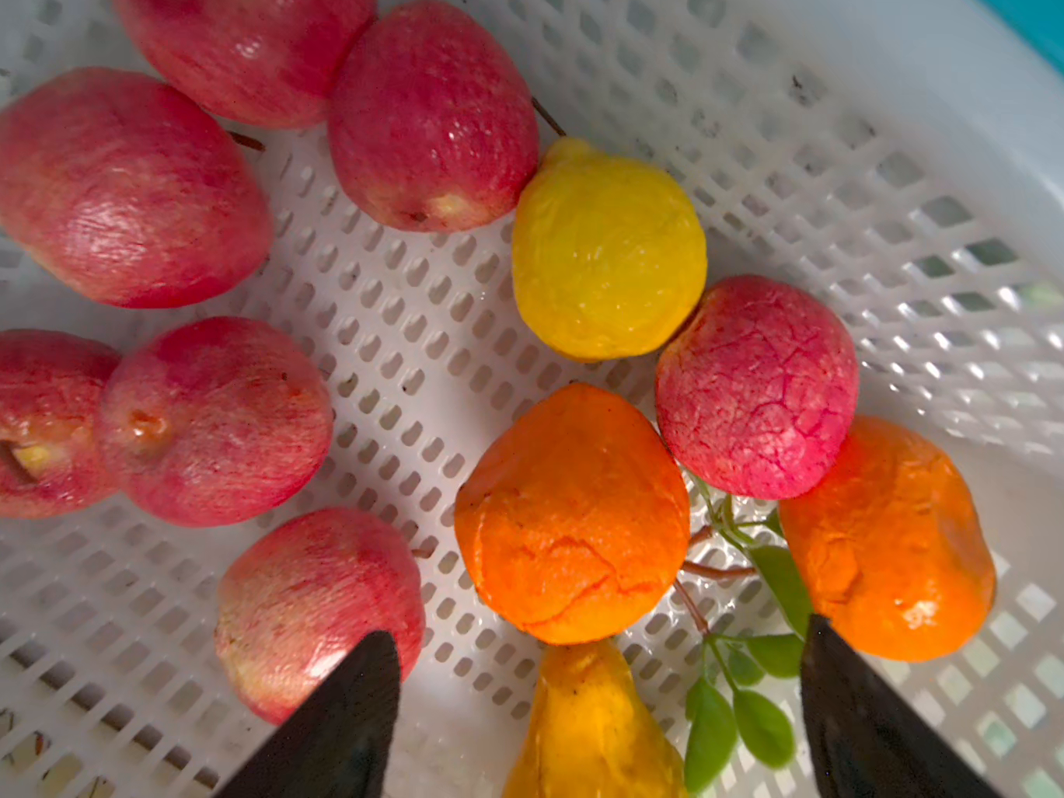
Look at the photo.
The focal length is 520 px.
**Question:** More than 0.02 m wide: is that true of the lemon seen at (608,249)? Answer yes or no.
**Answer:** Yes.

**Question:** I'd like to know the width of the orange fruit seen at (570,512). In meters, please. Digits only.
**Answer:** 0.062

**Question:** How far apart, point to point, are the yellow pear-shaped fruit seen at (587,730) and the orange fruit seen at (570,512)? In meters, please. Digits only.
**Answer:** 0.084

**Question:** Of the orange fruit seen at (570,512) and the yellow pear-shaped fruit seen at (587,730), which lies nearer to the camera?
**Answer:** orange fruit

